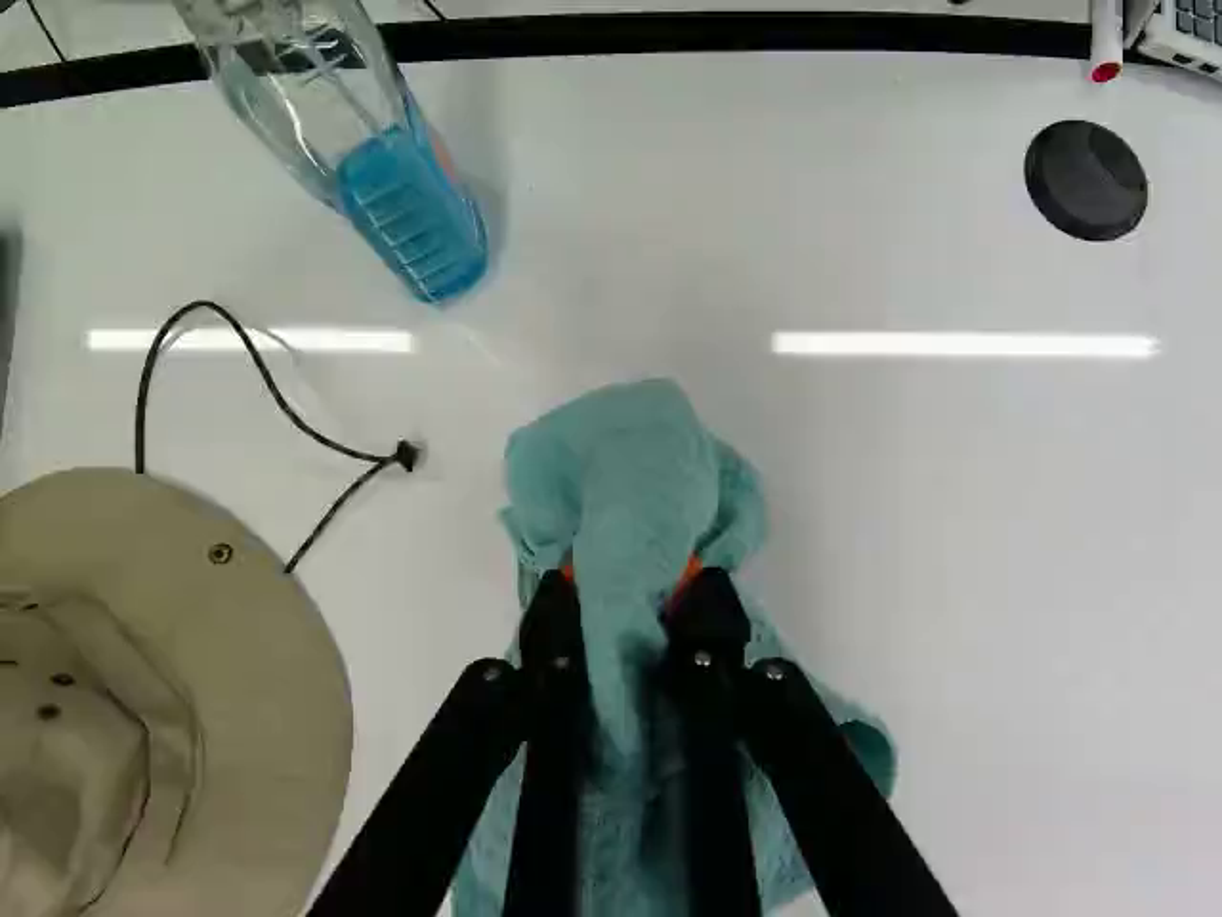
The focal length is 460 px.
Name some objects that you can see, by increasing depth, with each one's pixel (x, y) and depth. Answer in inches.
1. clear plastic bottle: [316, 81]; 6.6 in
2. white marker: [1106, 23]; 11.3 in
3. black round plastic cap: [1081, 176]; 11.7 in

